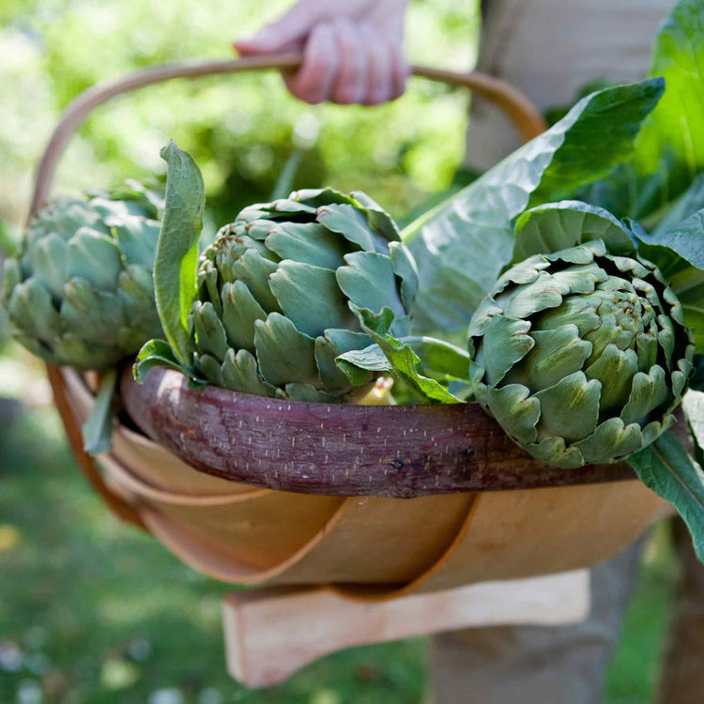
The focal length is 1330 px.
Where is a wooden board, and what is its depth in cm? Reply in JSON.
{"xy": [350, 623], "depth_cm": 79.8}
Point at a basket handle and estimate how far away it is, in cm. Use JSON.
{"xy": [281, 61], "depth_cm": 84.4}
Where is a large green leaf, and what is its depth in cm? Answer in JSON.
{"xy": [508, 191], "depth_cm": 67.2}
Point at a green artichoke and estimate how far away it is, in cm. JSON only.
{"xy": [581, 355], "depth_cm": 55.2}
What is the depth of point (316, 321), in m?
0.593
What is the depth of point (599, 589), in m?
1.006
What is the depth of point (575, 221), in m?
0.598
